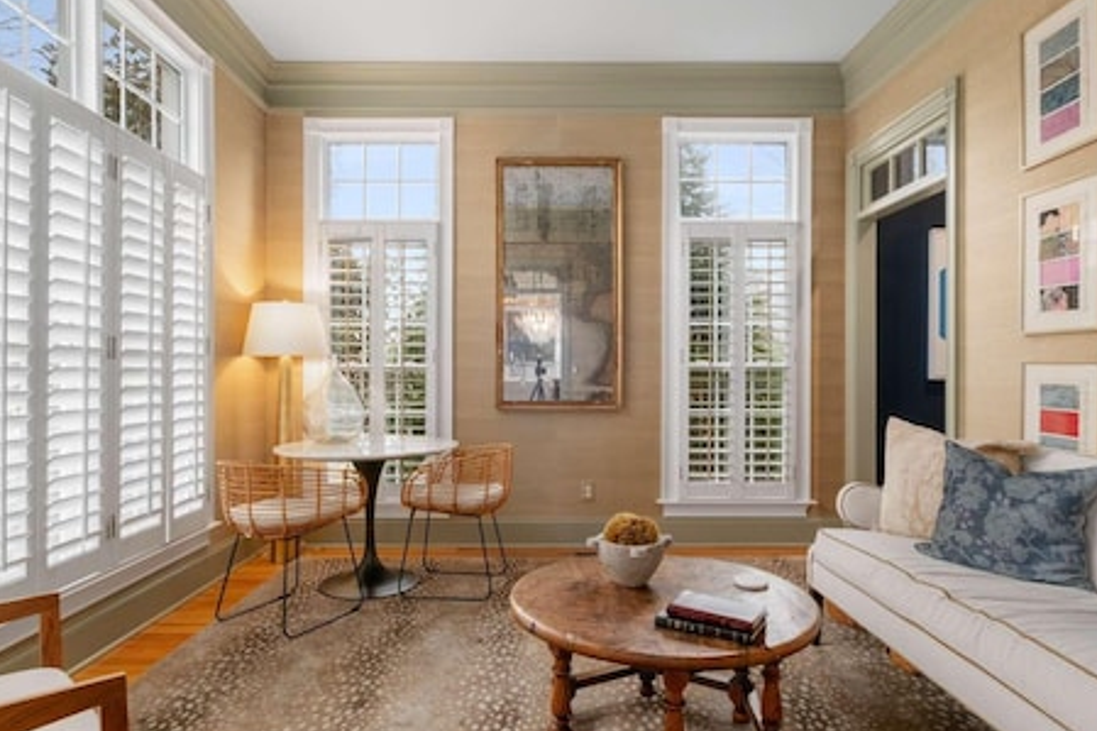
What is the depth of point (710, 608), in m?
1.725
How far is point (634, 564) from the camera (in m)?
2.002
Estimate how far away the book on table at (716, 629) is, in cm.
167.9
